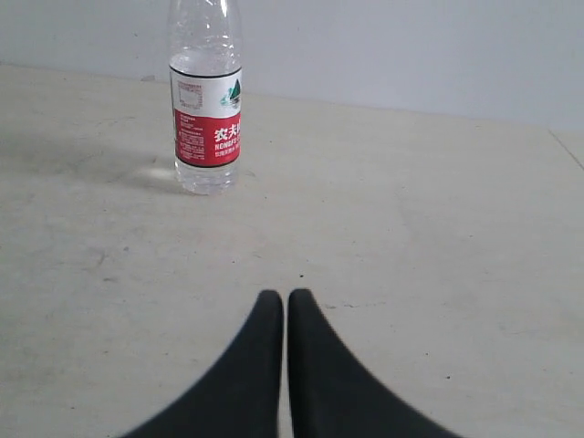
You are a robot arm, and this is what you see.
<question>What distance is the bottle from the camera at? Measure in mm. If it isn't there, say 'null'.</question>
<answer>405 millimeters</answer>
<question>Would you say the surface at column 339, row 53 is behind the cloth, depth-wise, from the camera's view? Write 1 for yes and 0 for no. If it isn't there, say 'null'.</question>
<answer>null</answer>
